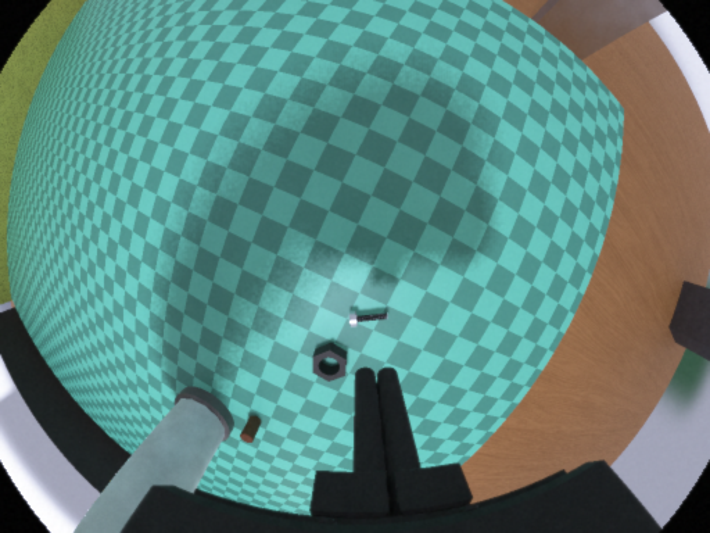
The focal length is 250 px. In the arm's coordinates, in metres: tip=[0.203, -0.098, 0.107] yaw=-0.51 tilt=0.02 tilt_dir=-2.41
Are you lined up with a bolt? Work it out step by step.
Bolt: pixel (365, 317)
Going straight down, the gripper lands at: (368, 310)
Gap right in the image ~ -0.003 m
Gap up in the image ~ -0.003 m
Image right, in the arm's axes = (cos(yaw), sin(yaw)) = (cos(-0.51), sin(-0.51)) = (0.873, -0.488)
Image up, in the arm's axes = (-sin(yaw), cos(yaw)) = (0.488, 0.873)
Move = gap right * image right + gap up * image up = -0.003 * (0.873, -0.488) + (-0.003) * (0.488, 0.873) = (-0.004, -0.001) m
Goal = tip + move = (0.203, -0.098) + (-0.004, -0.001) = (0.199, -0.099) m
Length of the move = sqrt((-0.004)**2 + (-0.001)**2) = 0.004 m
Lined up (within 0.02 m)? 0.004 < 0.02, so yes
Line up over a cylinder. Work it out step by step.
Cylinder: pixel (250, 429)
Going straight down, the gripper lands at: (368, 310)
Gap right in the image ~ -0.137 m
Gap up in the image ~ -0.150 m
Image right, in the arm's axes = (cos(yaw), sin(yaw)) = (cos(-0.51), sin(-0.51)) = (0.873, -0.488)
Image up, in the arm's axes = (-sin(yaw), cos(yaw)) = (0.488, 0.873)
Move = gap right * image right + gap up * image up = -0.137 * (0.873, -0.488) + (-0.150) * (0.488, 0.873) = (-0.193, -0.064) m
Goal = tip + move = (0.203, -0.098) + (-0.193, -0.064) = (0.010, -0.162) m
Length of the move = sqrt((-0.193)**2 + (-0.064)**2) = 0.203 m
Already lined up (within 0.02 m)? 0.203 >= 0.02, so no
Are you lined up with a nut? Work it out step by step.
Nut: pixel (325, 368)
Going straight down, the gripper lands at: (368, 310)
Gap right in the image ~ -0.043 m
Gap up in the image ~ -0.061 m
Image right, in the arm's axes = (cos(yaw), sin(yaw)) = (cos(-0.51), sin(-0.51)) = (0.873, -0.488)
Image up, in the arm's axes = (-sin(yaw), cos(yaw)) = (0.488, 0.873)
Move = gap right * image right + gap up * image up = -0.043 * (0.873, -0.488) + (-0.061) * (0.488, 0.873) = (-0.067, -0.032) m
Goal = tip + move = (0.203, -0.098) + (-0.067, -0.032) = (0.136, -0.130) m
Length of the move = sqrt((-0.067)**2 + (-0.032)**2) = 0.074 m
Lined up (within 0.02 m)? 0.074 >= 0.02, so no
